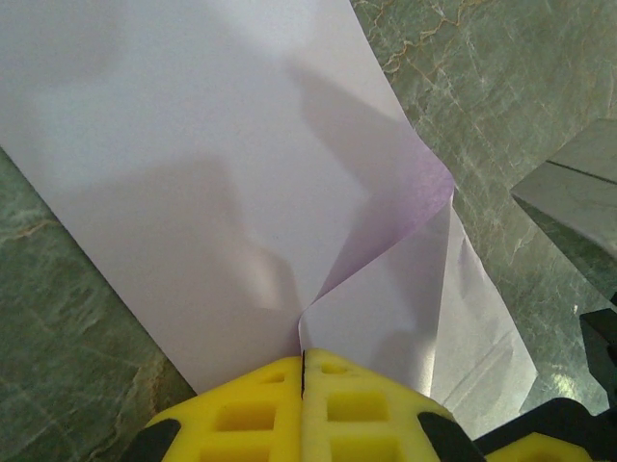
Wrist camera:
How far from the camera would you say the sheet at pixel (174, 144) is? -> Approximately 3.2 inches.
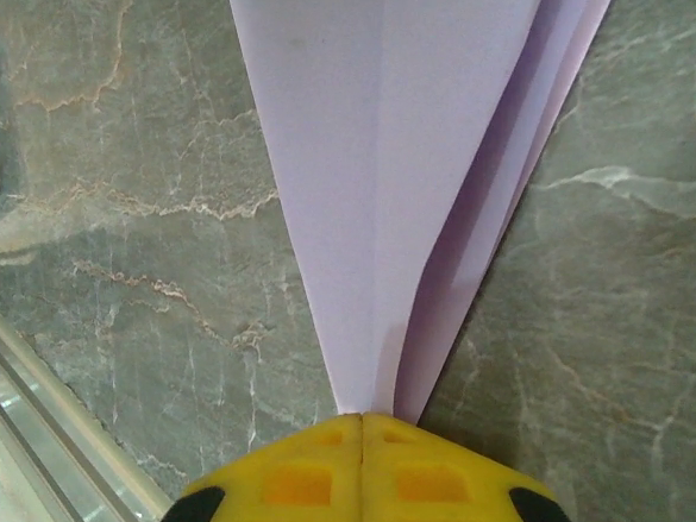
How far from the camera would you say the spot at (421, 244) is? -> Approximately 3.3 inches.
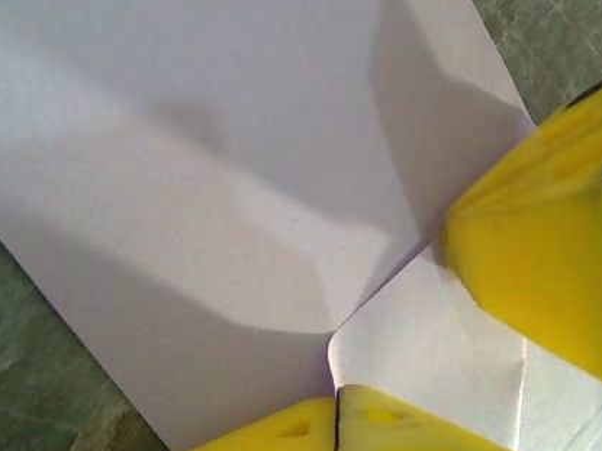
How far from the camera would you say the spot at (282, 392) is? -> Approximately 3.6 inches.
